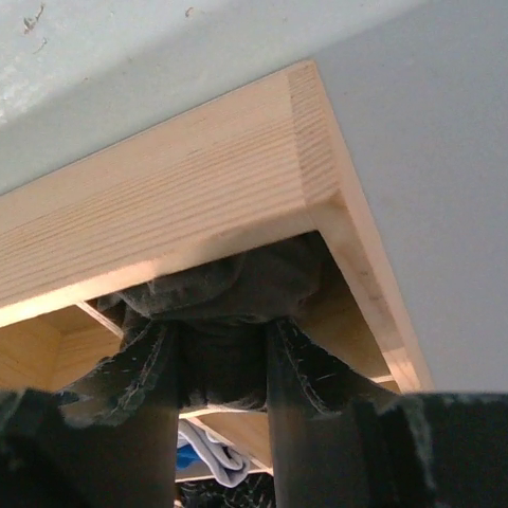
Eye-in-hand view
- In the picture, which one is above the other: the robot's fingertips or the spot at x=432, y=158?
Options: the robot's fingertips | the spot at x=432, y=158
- the spot at x=432, y=158
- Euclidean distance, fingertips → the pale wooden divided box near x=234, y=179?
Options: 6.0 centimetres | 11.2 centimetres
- 6.0 centimetres
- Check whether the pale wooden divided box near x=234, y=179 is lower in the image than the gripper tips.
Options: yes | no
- no
